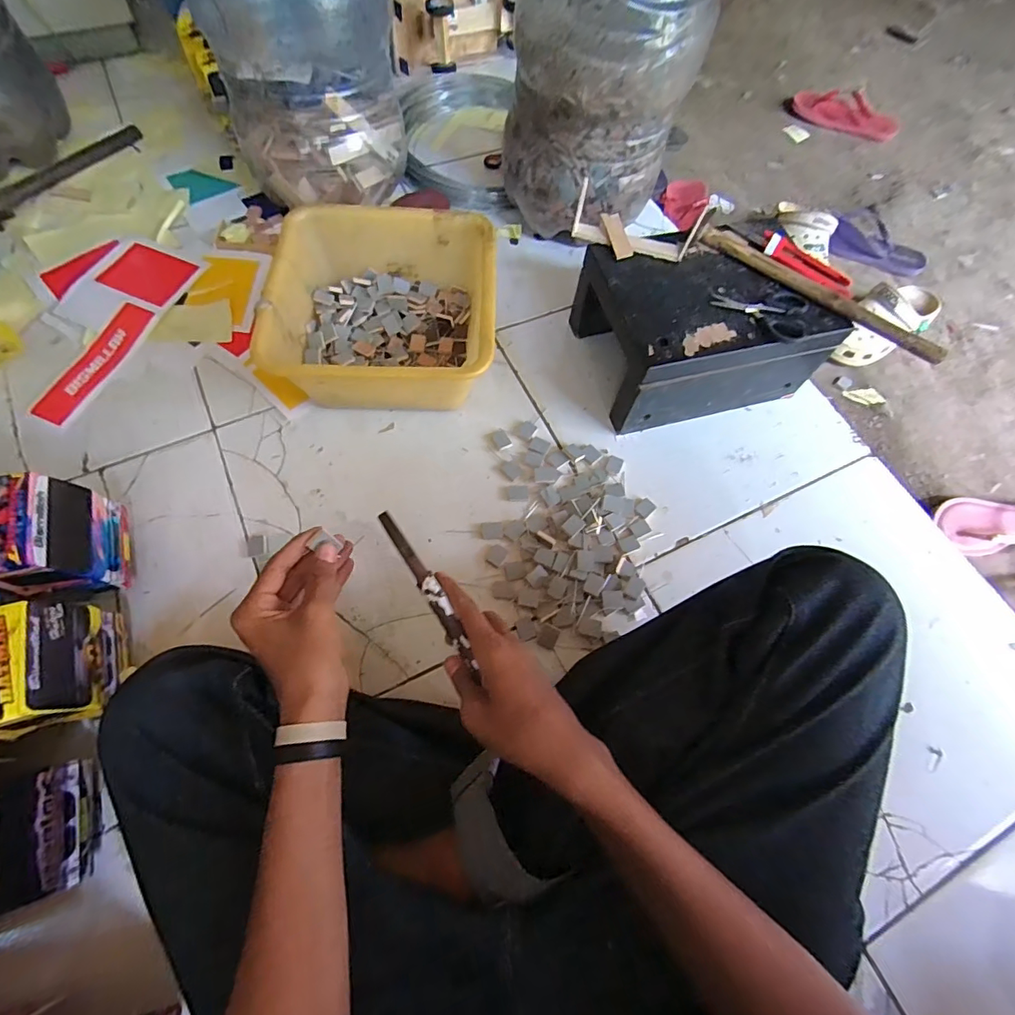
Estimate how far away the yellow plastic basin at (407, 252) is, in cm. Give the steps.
Edges: (256, 314), (496, 314)
Physical size ≈ 31.3 cm
Apparent size = 496 - 256 = 240 px
Focal length ≈ 490 px
Depth = focal length * physical size / apparent size = 490 * 31.3 / 240 = 63.9 cm
